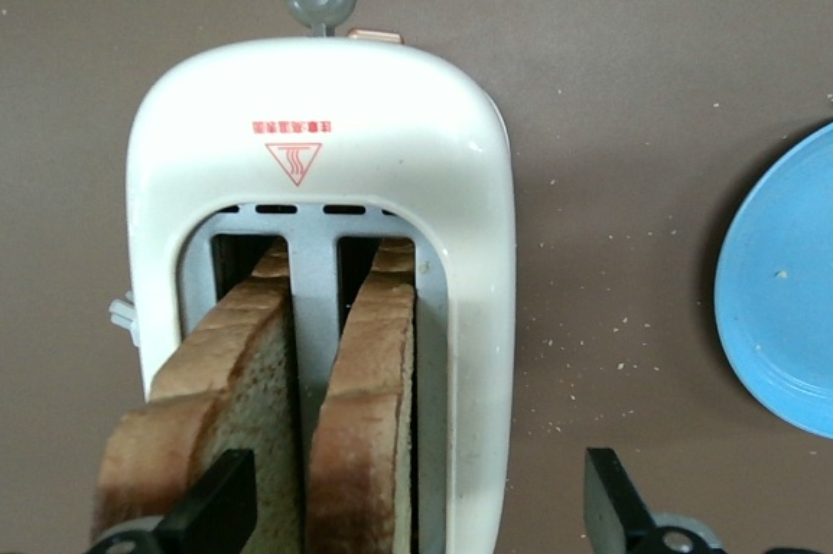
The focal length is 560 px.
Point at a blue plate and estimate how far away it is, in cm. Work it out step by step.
Position in the image: (816, 263)
Endpoints: (814, 134), (814, 432)
Size in the image = 432 − 134 = 298 px
Physical size ≈ 17.5 cm
Depth = focal length × physical size ÷ size in the image = 560 × 17.5 ÷ 298 = 32.9 cm
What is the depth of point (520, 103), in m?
0.32
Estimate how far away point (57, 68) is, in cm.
32.4
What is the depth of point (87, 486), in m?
0.39
